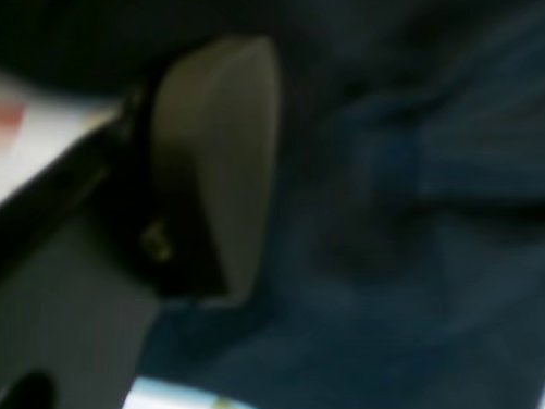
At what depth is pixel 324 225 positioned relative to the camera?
8.06 inches

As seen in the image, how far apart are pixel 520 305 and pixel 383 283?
5.9cm

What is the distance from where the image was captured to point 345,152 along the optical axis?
0.191 metres

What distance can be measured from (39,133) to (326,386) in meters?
0.128

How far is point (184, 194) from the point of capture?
0.281 ft

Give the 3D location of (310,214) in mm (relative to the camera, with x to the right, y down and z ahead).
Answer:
(14, 3, 204)

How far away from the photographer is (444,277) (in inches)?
8.22

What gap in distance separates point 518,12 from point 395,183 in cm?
6.9

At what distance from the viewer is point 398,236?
0.205 metres

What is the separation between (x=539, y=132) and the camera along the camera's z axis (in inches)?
7.65

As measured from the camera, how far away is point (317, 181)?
200 millimetres

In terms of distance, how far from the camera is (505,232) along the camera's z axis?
8.11 inches

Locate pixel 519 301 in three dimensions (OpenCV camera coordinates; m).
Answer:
(0.095, 0.038, 0.220)

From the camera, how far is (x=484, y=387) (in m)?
0.232

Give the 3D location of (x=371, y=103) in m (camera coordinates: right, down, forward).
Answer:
(0.029, -0.029, 0.172)
